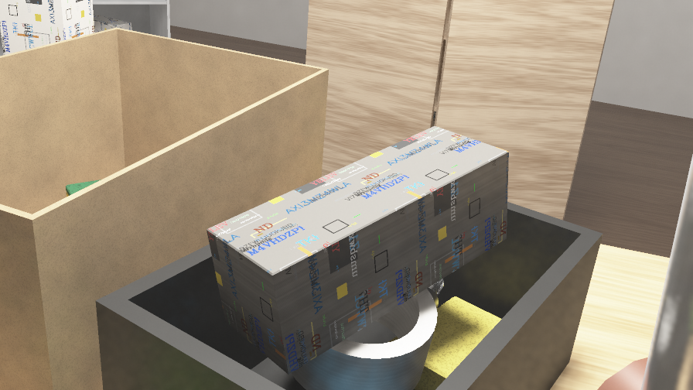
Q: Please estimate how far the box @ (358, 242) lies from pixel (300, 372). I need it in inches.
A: Approx. 4.6 inches
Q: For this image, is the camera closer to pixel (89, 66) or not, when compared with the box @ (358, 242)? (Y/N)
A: N
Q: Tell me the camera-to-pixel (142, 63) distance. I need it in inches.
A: Approx. 31.0 inches
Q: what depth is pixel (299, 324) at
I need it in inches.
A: Approx. 15.9 inches
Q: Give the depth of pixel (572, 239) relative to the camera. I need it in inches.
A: Approx. 21.1 inches
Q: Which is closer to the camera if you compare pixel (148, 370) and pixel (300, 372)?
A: Pixel (148, 370)
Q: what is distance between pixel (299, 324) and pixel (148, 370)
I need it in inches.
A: Approx. 3.4 inches
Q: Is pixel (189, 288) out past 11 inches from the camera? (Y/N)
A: Y
